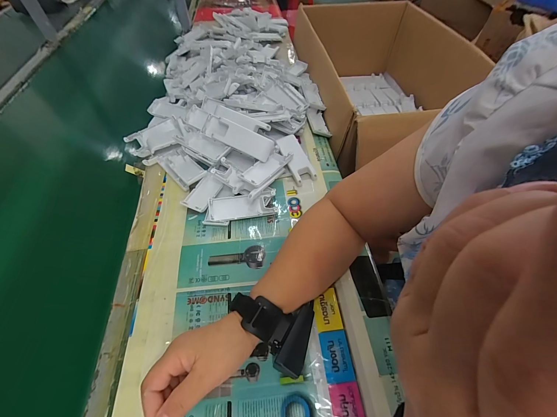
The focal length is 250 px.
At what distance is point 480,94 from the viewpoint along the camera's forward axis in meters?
0.162

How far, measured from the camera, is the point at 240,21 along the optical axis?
31.24 inches

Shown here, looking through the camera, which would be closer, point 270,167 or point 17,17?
point 270,167

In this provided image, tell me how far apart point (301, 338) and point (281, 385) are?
55mm

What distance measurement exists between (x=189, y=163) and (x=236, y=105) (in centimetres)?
13.9

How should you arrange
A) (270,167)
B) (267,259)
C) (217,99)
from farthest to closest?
(217,99)
(270,167)
(267,259)

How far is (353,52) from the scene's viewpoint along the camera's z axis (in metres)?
0.912

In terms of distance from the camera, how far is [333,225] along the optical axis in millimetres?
315

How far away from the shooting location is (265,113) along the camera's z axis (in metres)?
0.468

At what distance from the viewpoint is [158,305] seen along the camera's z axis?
0.326 metres

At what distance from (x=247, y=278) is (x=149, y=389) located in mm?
156

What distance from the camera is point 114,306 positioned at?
33.1 centimetres

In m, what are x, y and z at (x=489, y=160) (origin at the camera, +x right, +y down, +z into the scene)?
(0.133, -0.030, 0.160)

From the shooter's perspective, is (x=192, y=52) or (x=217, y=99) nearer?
(x=217, y=99)

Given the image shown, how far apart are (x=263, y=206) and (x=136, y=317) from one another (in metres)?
0.225

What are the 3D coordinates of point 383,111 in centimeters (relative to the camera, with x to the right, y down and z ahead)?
(33.3, -30.7, 80.9)

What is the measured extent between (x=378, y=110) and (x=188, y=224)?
701 millimetres

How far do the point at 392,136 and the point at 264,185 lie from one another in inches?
8.97

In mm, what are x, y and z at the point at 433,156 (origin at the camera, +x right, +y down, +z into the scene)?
(127, -42, 209)

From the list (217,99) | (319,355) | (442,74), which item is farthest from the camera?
(442,74)

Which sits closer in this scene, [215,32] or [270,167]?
[270,167]

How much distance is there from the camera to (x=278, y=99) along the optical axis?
513mm

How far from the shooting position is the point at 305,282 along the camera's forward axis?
0.965 ft
